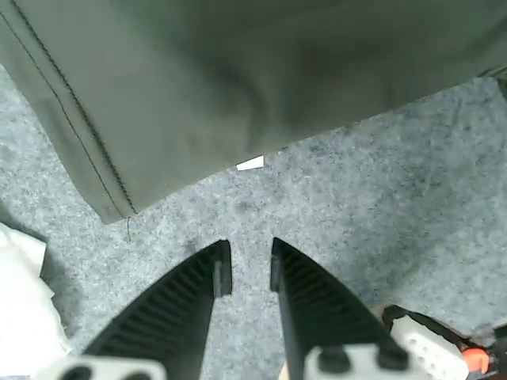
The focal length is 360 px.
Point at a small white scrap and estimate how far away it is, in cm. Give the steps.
Location: (251, 164)
Edges: (237, 169), (264, 160)
Size in pixels = √((264 - 237)² + (169 - 160)²) = 28 px
Real size ≈ 1.5 cm
Depth = focal length × real size / size in pixels = 360 × 1.5 / 28 = 19.3 cm
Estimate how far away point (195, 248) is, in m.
0.207
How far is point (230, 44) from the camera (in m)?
0.164
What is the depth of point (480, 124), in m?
0.182
